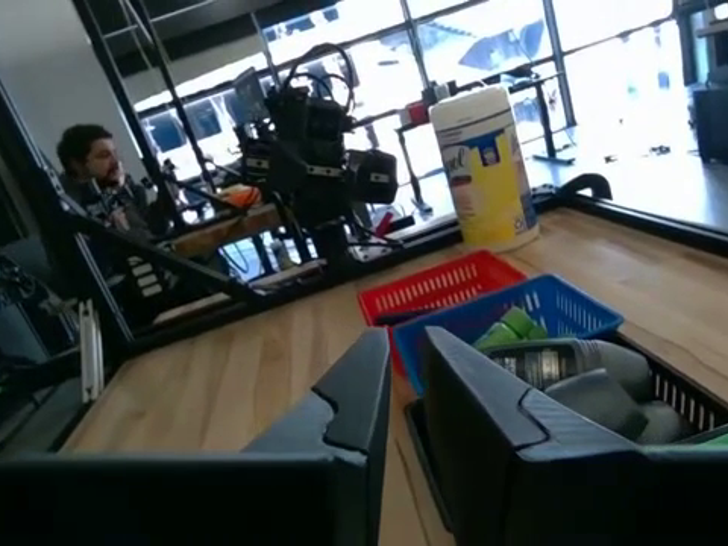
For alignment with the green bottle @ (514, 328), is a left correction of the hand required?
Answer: no
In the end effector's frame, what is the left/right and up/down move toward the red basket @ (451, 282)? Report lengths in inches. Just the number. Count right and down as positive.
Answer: [+3.2, +5.9]
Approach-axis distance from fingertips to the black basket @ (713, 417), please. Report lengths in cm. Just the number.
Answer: 11.3
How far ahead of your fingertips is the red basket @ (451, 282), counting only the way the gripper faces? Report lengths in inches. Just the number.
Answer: 16.4
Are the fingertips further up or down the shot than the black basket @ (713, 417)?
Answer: up
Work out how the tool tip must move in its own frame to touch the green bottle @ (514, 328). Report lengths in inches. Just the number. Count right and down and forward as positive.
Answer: [+4.1, +4.8, +9.9]
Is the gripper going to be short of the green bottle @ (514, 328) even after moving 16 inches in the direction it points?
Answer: no
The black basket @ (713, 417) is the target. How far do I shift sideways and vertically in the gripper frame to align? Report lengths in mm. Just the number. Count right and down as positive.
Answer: [+166, +102]
